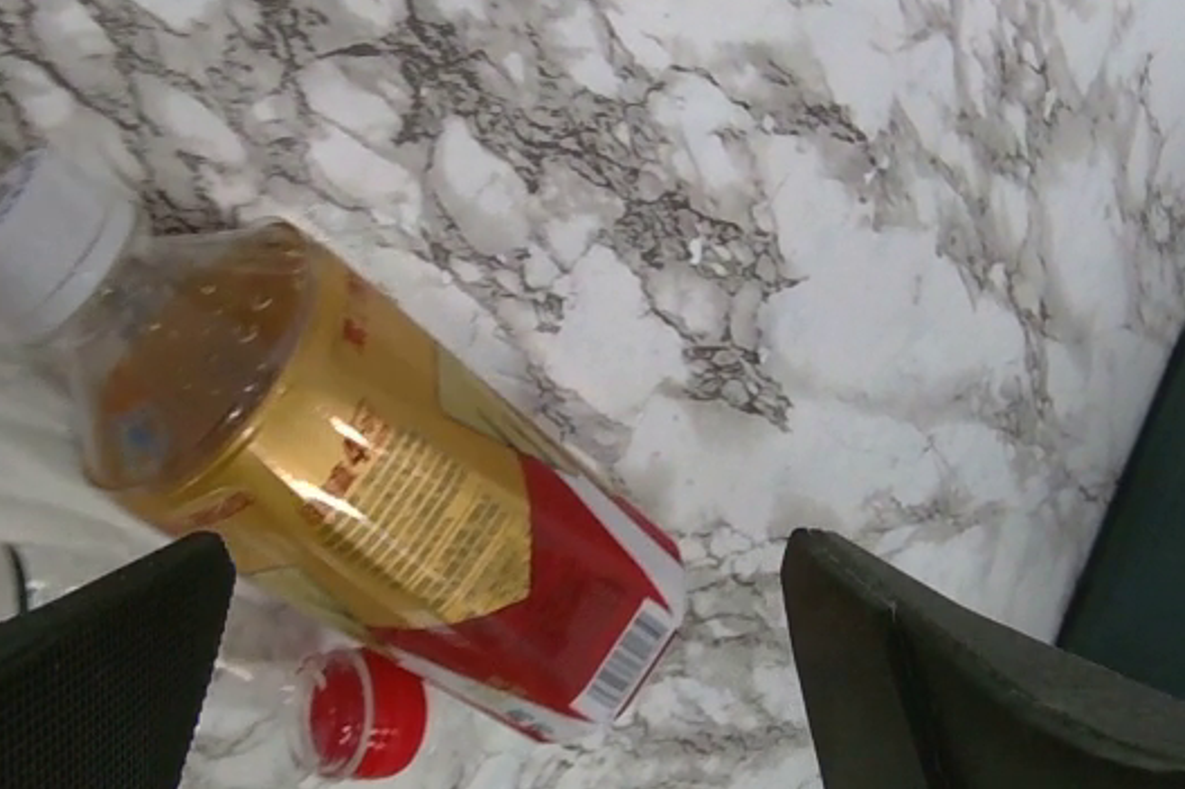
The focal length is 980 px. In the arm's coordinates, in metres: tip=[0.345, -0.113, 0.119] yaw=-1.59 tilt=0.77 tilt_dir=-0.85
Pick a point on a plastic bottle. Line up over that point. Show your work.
Plastic bottle: pixel (293, 428)
Where the gripper would land: (366, 451)
Gap right in the picture ≈ -0.014 m
Gap up in the picture ≈ 0.007 m
Picture right, in the arm's axes = (cos(yaw), sin(yaw)) = (cos(-1.59), sin(-1.59)) = (-0.019, -1.000)
Picture up, in the arm's axes = (-sin(yaw), cos(yaw)) = (1.000, -0.019)
Move = gap right · picture right + gap up · picture up = -0.014 · (-0.019, -1.000) + 0.007 · (1.000, -0.019) = (0.007, 0.014) m
Goal = tip + move = (0.345, -0.113) + (0.007, 0.014) = (0.352, -0.099) m
Length of the move = √(0.007² + 0.014²) = 0.016 m
Already lined up (within 0.02 m)? 0.016 < 0.02, so yes
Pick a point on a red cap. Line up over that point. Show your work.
Red cap: pixel (365, 702)
Where the gripper would land: (366, 451)
Gap right in the picture ≈ 0.005 m
Gap up in the picture ≈ -0.076 m
Picture right, in the arm's axes = (cos(yaw), sin(yaw)) = (cos(-1.59), sin(-1.59)) = (-0.019, -1.000)
Picture up, in the arm's axes = (-sin(yaw), cos(yaw)) = (1.000, -0.019)
Move = gap right · picture right + gap up · picture up = 0.005 · (-0.019, -1.000) + (-0.076) · (1.000, -0.019) = (-0.076, -0.004) m
Goal = tip + move = (0.345, -0.113) + (-0.076, -0.004) = (0.269, -0.117) m
Length of the move = √((-0.076)² + (-0.004)²) = 0.076 m
Already lined up (within 0.02 m)? 0.076 ≥ 0.02, so no
